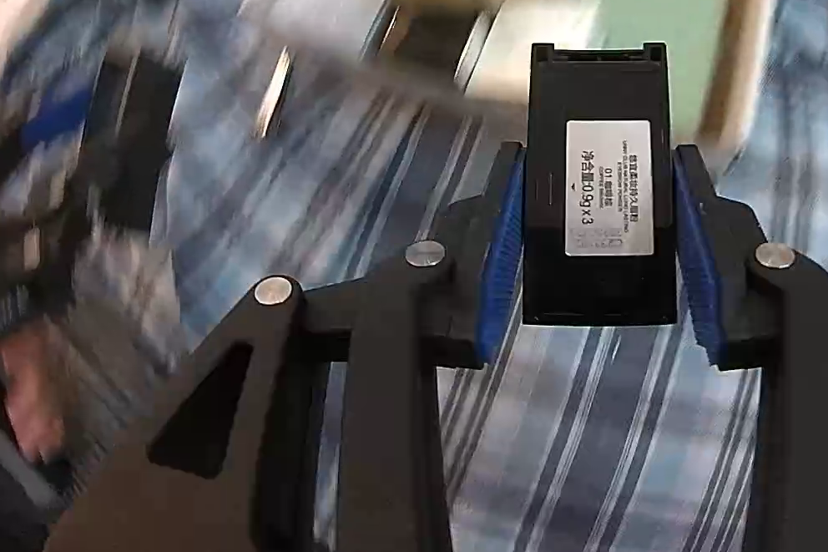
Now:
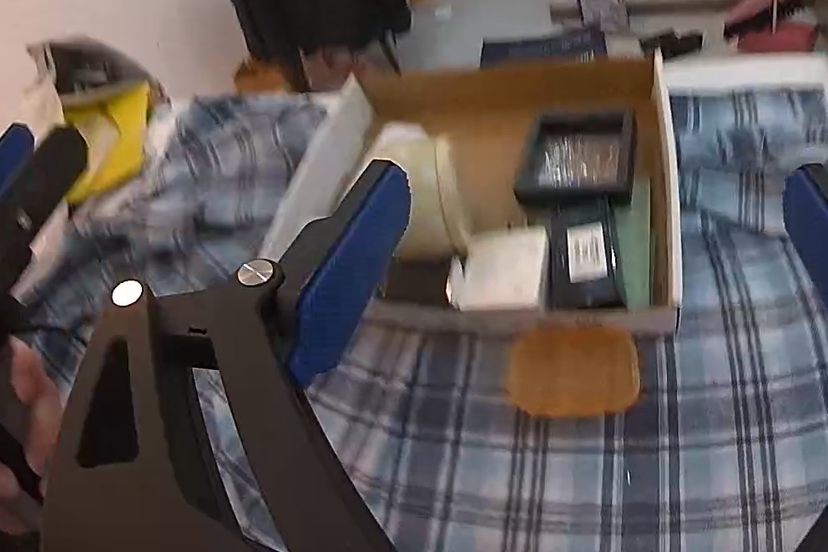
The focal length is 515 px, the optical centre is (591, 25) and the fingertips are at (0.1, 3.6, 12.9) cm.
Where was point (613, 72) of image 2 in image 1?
out of view
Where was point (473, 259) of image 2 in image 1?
[501, 22]
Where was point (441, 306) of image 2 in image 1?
[446, 78]
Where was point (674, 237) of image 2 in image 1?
[755, 48]
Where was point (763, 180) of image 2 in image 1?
out of view
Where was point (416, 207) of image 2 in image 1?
out of view
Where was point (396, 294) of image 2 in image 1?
[400, 50]
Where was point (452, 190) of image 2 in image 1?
out of view
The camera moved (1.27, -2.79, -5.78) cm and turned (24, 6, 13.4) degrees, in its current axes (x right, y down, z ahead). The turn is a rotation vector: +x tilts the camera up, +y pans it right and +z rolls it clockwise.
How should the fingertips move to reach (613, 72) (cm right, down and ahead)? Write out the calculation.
Match in image 1: out of view, so can't triangulate
Depth by eye ≈ 35.7 cm
Right of the camera = (x - centre x) × depth / focal length = (613 - 591) × 35.7 / 515 = 1.5 cm
Down from the camera = (y - centre y) × depth / focal length = (72 - 25) × 35.7 / 515 = 3.3 cm
Offset = (right, down, depth) - fingertips = (1.5, 3.3, 35.7) - (0.1, 3.6, 12.9) = (1.4, -0.3, 22.8) cm
Between the fingers? no
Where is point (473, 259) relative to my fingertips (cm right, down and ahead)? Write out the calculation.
Match in image 1: (501, 22)
Lens distortion: too large to triangulate
Depth by eye ≈ 25.2 cm
Right of the camera ≈ -6.4 cm
Down from the camera ≈ 12.6 cm
Offset = (right, down, depth) - fingertips = (-6.4, 12.6, 25.2) - (0.1, 3.6, 12.9) = (-6.5, 9.0, 12.3) cm
Between the fingers? no
